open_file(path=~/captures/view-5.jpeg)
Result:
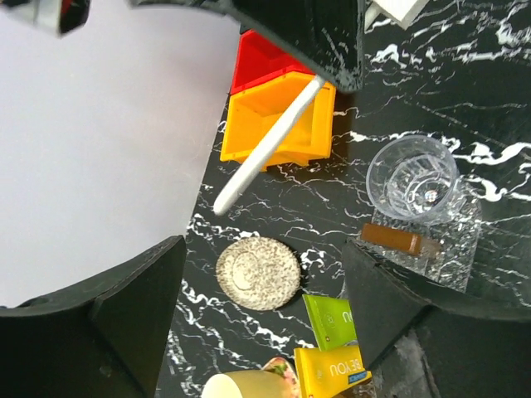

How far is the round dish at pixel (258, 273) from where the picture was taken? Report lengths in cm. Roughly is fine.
53 centimeters.

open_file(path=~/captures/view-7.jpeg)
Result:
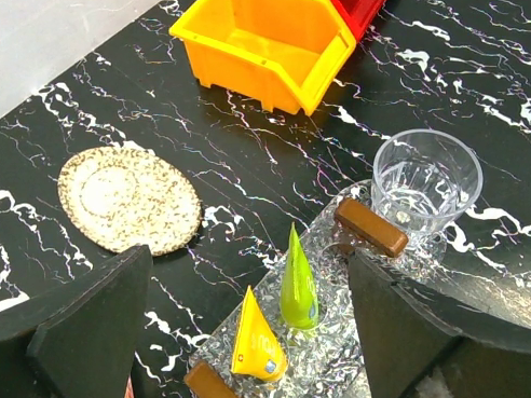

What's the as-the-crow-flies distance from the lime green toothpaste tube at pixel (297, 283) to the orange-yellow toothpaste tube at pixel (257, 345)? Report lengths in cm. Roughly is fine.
4 centimeters.

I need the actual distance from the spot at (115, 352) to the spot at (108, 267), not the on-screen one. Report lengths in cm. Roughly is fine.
2 centimeters.

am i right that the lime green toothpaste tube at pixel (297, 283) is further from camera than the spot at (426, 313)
Yes.

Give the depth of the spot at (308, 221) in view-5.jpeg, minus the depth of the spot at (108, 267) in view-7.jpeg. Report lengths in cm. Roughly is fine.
37 centimeters.

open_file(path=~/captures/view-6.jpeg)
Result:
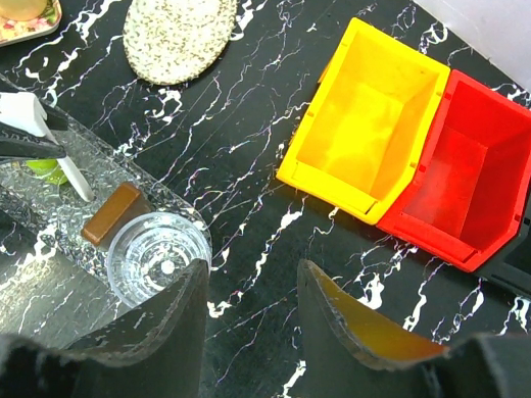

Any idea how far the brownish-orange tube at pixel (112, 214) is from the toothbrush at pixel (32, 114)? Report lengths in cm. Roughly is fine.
14 centimeters.

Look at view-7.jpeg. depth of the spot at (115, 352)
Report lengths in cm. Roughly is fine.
11 centimeters.

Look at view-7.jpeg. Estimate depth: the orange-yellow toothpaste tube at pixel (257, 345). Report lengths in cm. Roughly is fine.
25 centimeters.

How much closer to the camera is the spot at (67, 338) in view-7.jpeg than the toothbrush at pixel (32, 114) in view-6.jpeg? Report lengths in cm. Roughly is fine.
13 centimeters.

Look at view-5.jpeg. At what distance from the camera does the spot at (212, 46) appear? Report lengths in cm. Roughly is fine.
66 centimeters.

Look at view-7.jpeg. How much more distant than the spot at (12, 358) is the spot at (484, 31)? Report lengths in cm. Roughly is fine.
47 centimeters.

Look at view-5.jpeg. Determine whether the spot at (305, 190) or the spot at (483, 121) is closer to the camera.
The spot at (483, 121).

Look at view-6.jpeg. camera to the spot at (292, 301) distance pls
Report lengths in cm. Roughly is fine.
43 centimeters.

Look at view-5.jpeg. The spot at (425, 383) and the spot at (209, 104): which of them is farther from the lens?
The spot at (209, 104).

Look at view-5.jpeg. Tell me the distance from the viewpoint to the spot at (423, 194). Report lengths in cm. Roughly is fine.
37 centimeters.

